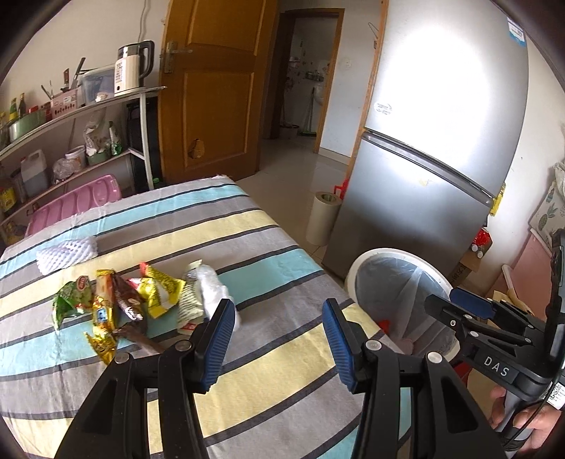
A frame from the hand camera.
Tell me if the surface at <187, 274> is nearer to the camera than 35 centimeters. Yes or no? Yes
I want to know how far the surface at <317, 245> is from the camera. Approximately 109.8 centimeters
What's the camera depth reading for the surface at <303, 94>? Approximately 287.3 centimeters
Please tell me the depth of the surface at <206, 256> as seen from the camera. Approximately 25.3 centimeters
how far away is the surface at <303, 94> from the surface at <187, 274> Approximately 368.6 centimeters
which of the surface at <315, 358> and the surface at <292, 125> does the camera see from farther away The surface at <292, 125>
